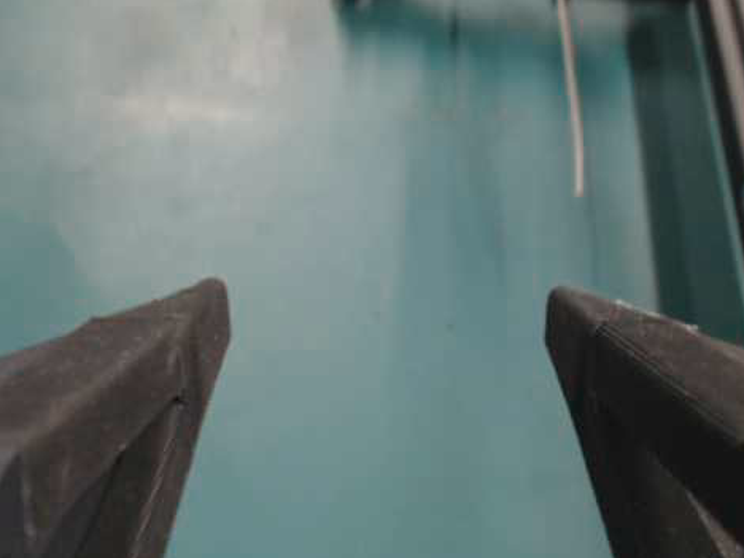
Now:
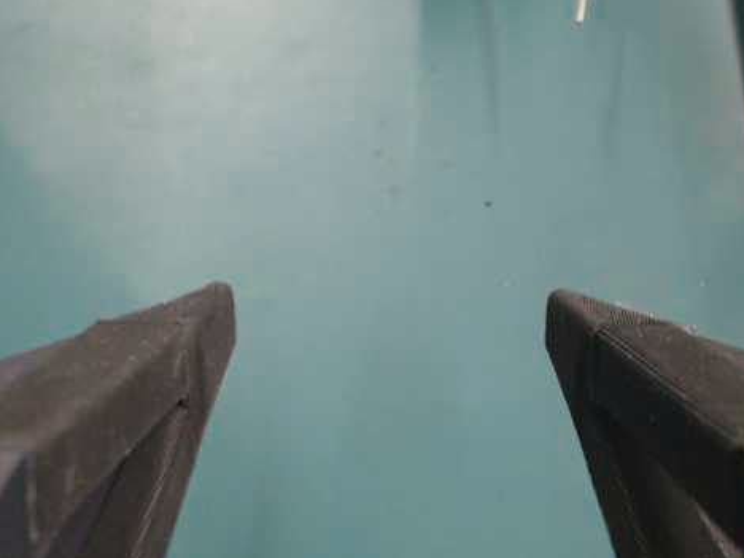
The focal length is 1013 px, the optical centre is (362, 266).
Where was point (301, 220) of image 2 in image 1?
[307, 332]
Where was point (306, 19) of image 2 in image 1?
[315, 175]
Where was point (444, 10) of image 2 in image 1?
[426, 174]
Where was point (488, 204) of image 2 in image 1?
[457, 327]
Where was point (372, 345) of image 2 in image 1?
[361, 432]
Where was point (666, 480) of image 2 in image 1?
on the gripper
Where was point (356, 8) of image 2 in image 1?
[356, 168]
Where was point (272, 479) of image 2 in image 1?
[278, 532]
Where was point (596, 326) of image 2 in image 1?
on the gripper
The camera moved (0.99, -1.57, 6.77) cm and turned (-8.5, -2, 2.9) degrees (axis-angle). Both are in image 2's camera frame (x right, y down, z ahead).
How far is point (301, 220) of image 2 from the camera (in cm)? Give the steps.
Same point in image 1: (307, 332)
Lens distortion: small
With the camera's turn undone = (307, 332) rotated by (8.5, 2, -2.9) degrees = (342, 183)
Shift in x = 342 - 301 = 41 px
Pixels from centre = 342 - 362 = -20 px
Depth = (focal length × move right - pixels from centre × move ahead) / shift = (1013 × 0.99 - (-20) × 6.77) / 41 = (1002.87 - (-135.4)) / 41 = 1138.27 / 41 = 27.8 cm
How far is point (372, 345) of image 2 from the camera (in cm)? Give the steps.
Same point in image 1: (361, 432)
Lens distortion: small
With the camera's turn undone = (361, 432) rotated by (8.5, 2, -2.9) degrees = (401, 279)
Shift in y = 279 - 345 = -66 px
Pixels from centre = 279 - 266 = 13 px
Depth = (focal length × move down - pixels from centre × move ahead) / shift = (1013 × (-1.57) - 13 × 6.77) / (-66) = (-1590.41 - 88.01) / (-66) = -1678.42 / (-66) = 25.4 cm
